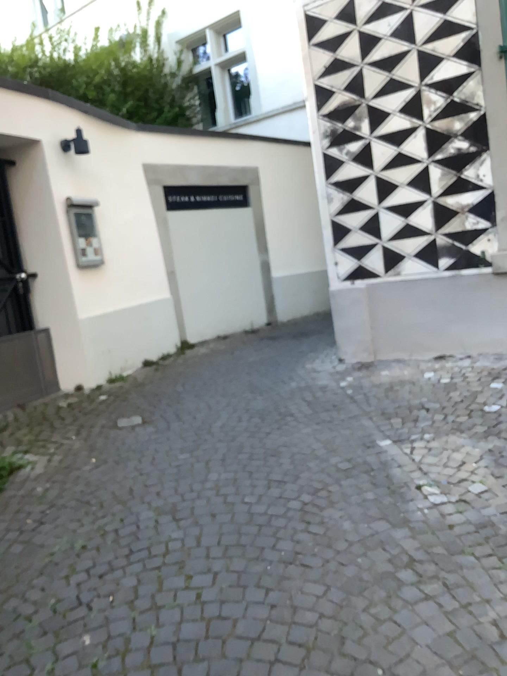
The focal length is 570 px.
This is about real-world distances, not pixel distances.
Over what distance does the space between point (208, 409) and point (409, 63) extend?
2.88 m

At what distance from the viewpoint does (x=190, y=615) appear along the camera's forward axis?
1904 mm

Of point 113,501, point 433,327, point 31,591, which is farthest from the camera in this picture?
point 433,327

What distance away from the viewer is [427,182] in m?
4.20

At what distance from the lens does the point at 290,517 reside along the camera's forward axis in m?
2.48

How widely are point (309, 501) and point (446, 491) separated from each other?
0.62 meters

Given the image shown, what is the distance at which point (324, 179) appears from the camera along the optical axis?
15.5ft

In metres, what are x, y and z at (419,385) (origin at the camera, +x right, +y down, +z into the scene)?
(1.16, 0.38, 3.94)

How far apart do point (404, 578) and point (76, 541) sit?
1.36 m

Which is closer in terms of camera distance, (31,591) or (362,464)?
(31,591)

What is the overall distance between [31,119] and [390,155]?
9.62ft

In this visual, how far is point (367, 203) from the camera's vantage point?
452 cm

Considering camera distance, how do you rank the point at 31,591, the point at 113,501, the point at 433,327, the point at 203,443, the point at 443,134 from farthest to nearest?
1. the point at 433,327
2. the point at 443,134
3. the point at 203,443
4. the point at 113,501
5. the point at 31,591

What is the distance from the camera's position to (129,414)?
4133 millimetres

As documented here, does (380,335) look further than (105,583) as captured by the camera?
Yes

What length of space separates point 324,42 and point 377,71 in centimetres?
54

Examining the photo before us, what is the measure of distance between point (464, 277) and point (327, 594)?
2.90 meters

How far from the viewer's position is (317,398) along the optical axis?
161 inches

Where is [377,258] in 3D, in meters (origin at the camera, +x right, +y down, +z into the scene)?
(1.01, -0.58, 4.59)

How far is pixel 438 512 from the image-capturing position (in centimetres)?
240

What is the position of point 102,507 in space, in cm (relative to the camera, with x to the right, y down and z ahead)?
(-72, 85, 274)

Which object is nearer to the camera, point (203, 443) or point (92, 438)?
point (203, 443)

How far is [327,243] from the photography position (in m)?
4.84
